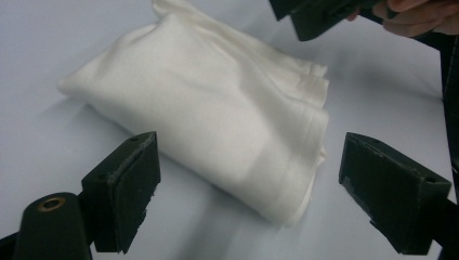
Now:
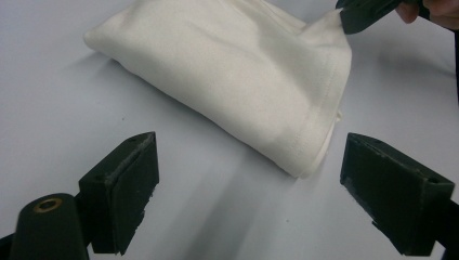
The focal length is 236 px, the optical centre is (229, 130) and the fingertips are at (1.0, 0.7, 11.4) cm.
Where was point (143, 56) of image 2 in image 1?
[118, 106]
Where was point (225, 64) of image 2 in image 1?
[203, 113]
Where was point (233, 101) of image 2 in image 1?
[211, 153]
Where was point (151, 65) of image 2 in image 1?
[126, 115]
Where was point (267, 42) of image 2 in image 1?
[247, 86]
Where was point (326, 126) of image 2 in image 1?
[307, 176]
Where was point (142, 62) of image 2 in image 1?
[117, 111]
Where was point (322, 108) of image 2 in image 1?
[302, 157]
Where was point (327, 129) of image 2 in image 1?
[308, 179]
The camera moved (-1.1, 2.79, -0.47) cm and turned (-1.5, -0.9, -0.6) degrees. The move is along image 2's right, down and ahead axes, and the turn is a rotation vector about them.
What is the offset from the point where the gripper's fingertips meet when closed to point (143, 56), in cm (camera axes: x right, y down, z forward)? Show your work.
Same point in image 1: (118, 106)
Lens distortion: small
Without the rotation = (118, 106) rotated by (1.5, 0.9, 0.6) degrees = (122, 99)
Shift in y = 99 − 56 = 43 px
Pixels from centre = 99 − 130 = -31 px
Depth = (focal length × move down − pixels from centre × move ahead) ÷ shift = (236 × 2.79 − (-31) × (-0.47)) ÷ 43 = (658.44 − 14.57) ÷ 43 = 643.87 ÷ 43 = 15.0 cm
Right of the camera = (x − centre x) × depth ÷ focal length = (143 − 229) × 15.0 ÷ 236 = -5.5 cm
Down from the camera = (y − centre y) × depth ÷ focal length = (56 − 130) × 15.0 ÷ 236 = -4.7 cm
From the fingertips = (right, down, depth) − fingertips = (-5.5, -4.7, 15.0) − (1.0, 0.7, 11.4) = (-6.5, -5.4, 3.6) cm
Is that point where the fingertips would close? no
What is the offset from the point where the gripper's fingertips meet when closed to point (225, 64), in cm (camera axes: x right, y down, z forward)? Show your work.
Same point in image 1: (203, 113)
Lens distortion: small
Without the rotation = (203, 113) rotated by (1.5, 0.9, 0.6) degrees = (207, 107)
Shift in y = 107 − 64 = 43 px
Pixels from centre = 107 − 130 = -23 px
Depth = (focal length × move down − pixels from centre × move ahead) ÷ shift = (236 × 2.79 − (-23) × (-0.47)) ÷ 43 = (658.44 − 10.81) ÷ 43 = 647.63 ÷ 43 = 15.1 cm
Right of the camera = (x − centre x) × depth ÷ focal length = (225 − 229) × 15.1 ÷ 236 = -0.3 cm
Down from the camera = (y − centre y) × depth ÷ focal length = (64 − 130) × 15.1 ÷ 236 = -4.2 cm
From the fingertips = (right, down, depth) − fingertips = (-0.3, -4.2, 15.1) − (1.0, 0.7, 11.4) = (-1.3, -4.9, 3.7) cm
Is that point where the fingertips would close? no
